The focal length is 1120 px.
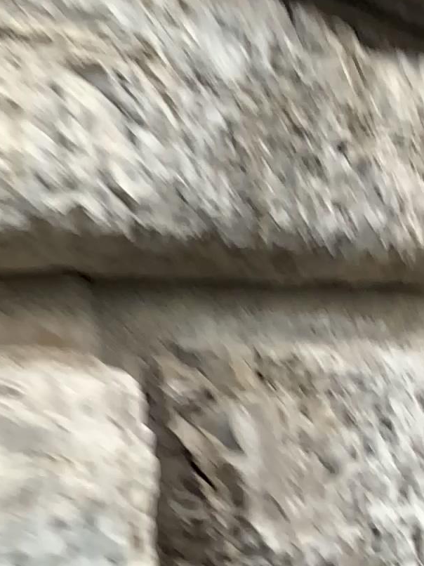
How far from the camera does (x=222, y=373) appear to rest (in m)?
1.20

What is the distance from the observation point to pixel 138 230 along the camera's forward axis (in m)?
1.02

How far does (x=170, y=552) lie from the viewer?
42.8 inches

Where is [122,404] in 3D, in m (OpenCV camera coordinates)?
(-0.08, 0.10, 1.00)

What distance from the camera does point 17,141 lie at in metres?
0.88

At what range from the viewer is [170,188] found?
1054 mm

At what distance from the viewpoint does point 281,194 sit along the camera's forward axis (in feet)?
4.03

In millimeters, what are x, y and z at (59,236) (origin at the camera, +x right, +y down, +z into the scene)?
(-129, -39, 950)

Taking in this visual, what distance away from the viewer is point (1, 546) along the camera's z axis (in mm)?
842

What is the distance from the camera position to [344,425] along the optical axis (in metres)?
1.32

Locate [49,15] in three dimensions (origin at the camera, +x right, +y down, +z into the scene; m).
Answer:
(-0.14, -0.22, 0.92)

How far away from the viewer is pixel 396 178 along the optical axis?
145cm
